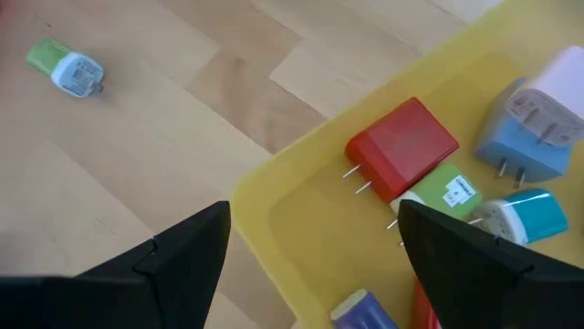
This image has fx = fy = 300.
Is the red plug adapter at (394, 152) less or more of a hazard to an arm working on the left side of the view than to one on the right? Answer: less
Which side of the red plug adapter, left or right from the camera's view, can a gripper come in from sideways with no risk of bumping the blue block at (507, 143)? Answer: left
